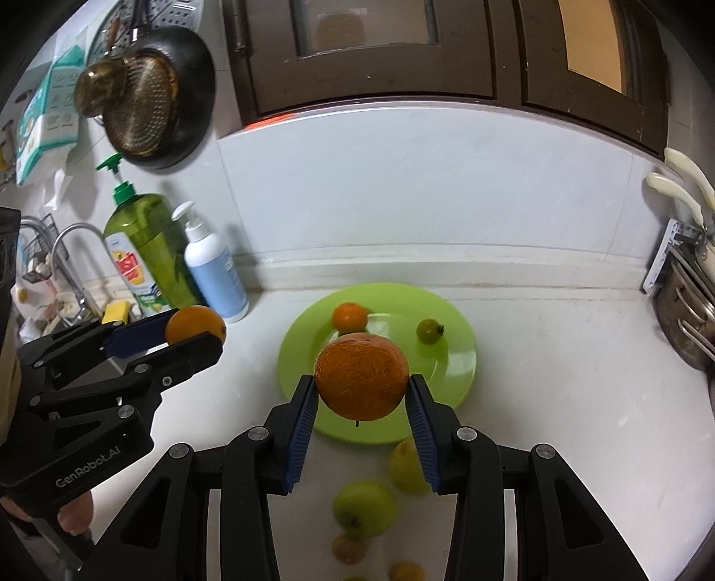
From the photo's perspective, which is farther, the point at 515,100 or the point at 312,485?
the point at 515,100

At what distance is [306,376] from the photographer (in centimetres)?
11.6

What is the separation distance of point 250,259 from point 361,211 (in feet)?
0.649

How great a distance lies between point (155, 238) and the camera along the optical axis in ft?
0.903

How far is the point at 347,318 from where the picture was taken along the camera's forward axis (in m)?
0.317

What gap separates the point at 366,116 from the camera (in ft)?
0.854

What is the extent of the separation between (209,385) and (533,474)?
1.154ft

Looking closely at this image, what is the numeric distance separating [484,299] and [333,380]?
12.65 inches

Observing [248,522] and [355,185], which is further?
[355,185]

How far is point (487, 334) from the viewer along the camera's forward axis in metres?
0.320

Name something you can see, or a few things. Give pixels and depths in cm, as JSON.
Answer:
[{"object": "counter", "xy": [558, 380], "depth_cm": 25.3}, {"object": "apple", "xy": [364, 507], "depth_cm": 15.8}, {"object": "lemon", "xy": [405, 465], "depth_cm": 18.3}]

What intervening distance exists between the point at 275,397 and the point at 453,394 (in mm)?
191

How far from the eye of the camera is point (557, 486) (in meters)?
0.050

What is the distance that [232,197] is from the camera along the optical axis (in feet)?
1.124

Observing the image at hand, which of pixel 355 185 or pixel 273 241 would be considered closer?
pixel 355 185

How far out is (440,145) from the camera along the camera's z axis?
274 millimetres

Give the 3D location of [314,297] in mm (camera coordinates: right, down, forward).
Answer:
(-70, -15, 410)

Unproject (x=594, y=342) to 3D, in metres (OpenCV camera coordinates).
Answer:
(0.324, 0.048, 0.278)
